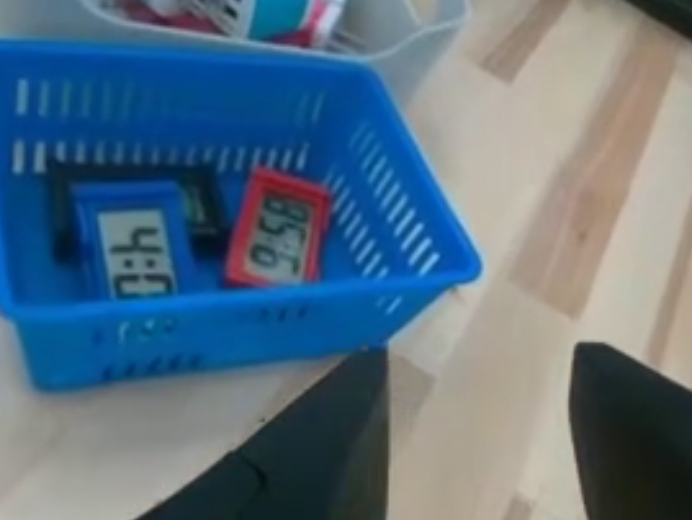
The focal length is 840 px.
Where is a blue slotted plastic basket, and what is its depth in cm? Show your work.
Position in the image: (81, 101)
Endpoints: (204, 52), (245, 363)
Size in the image = sqrt((245 - 204)^2 + (363 - 52)^2) = 314 px
Real size ≈ 11.5 cm
Distance = focal length * real size / size in the image = 840 * 11.5 / 314 = 30.8 cm
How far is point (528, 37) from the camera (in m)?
0.552
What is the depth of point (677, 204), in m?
0.481
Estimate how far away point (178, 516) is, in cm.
6.2
